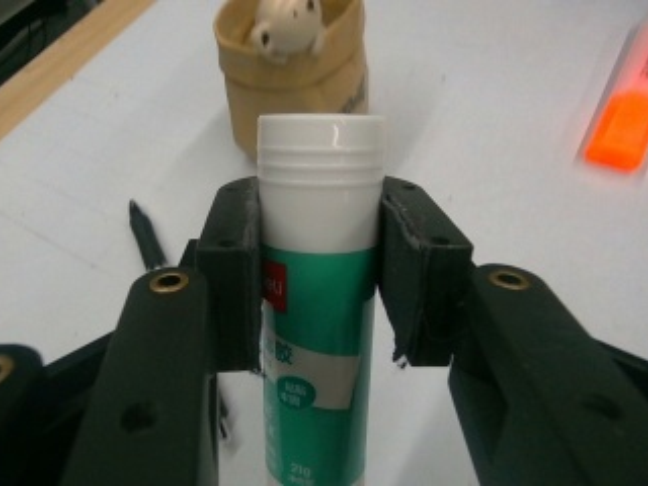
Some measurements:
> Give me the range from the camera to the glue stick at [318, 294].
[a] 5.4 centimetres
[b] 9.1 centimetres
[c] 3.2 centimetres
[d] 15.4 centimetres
b
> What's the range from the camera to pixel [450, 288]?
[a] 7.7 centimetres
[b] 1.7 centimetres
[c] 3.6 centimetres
a
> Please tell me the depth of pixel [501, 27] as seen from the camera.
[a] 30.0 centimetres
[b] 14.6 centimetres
a
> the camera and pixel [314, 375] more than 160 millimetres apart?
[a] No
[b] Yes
a
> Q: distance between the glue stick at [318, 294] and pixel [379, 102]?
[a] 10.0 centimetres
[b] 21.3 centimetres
b
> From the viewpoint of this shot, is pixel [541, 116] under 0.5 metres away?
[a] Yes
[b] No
a
